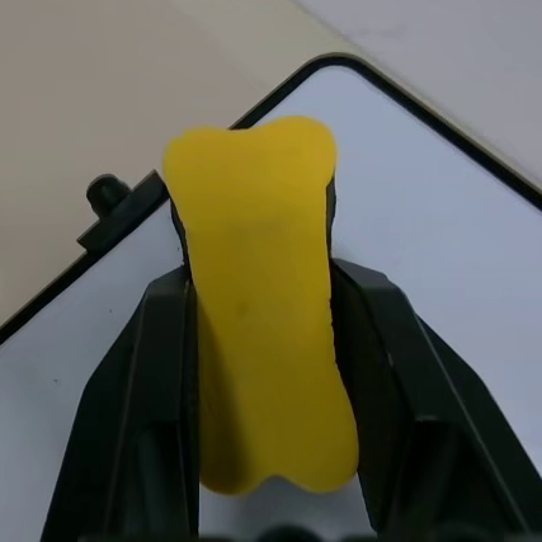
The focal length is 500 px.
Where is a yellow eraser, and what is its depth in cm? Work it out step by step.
Position in the image: (246, 187)
Endpoints: (247, 130), (273, 474)
Size in the image = √((273 - 247)² + (474 - 130)²) = 345 px
True size ≈ 6.0 cm
Depth = focal length × true size / size in the image = 500 × 6.0 / 345 = 8.7 cm
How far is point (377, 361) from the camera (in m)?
0.07
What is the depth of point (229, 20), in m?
0.18
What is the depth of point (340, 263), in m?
0.09
